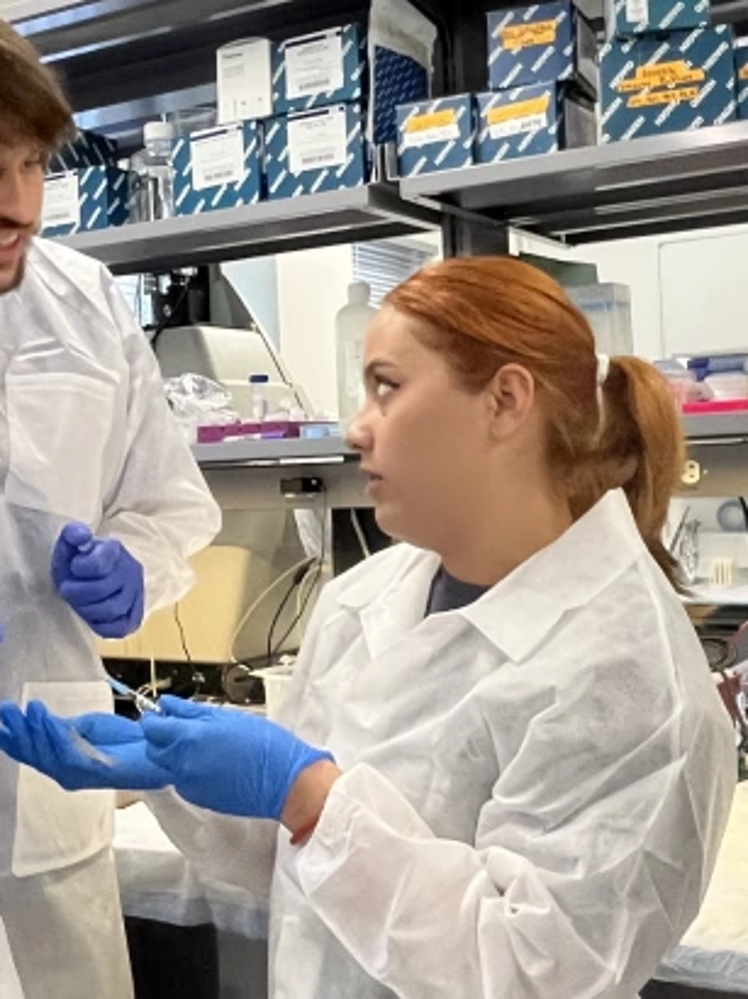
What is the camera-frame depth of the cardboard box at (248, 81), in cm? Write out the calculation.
Edges: (244, 39), (244, 120)
Actual size parallel to the image plane ≈ 12.8 cm
Size in pixels = 120 - 39 = 81 px
Focal length ≈ 1270 px
Depth = focal length · actual size / size in pixels = 1270 · 12.8 / 81 = 200.7 cm
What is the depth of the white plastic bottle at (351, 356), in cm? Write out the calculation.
Edges: (362, 281), (342, 429)
Actual size parallel to the image plane ≈ 27.1 cm
Size in pixels = √((362 - 342)² + (429 - 281)²) = 149 px
Depth = focal length · actual size / size in pixels = 1270 · 27.1 / 149 = 231.0 cm
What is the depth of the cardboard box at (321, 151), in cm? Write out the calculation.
Edges: (264, 152), (365, 151)
Actual size parallel to the image plane ≈ 15.3 cm
Size in pixels = √((365 - 264)² + (152 - 151)²) = 101 px
Depth = focal length · actual size / size in pixels = 1270 · 15.3 / 101 = 192.4 cm
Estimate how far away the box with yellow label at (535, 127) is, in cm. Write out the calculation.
Edges: (475, 129), (595, 112)
Actual size parallel to the image plane ≈ 16.6 cm
Size in pixels = √((595 - 475)² + (129 - 112)²) = 121 px
Depth = focal length · actual size / size in pixels = 1270 · 16.6 / 121 = 174.2 cm
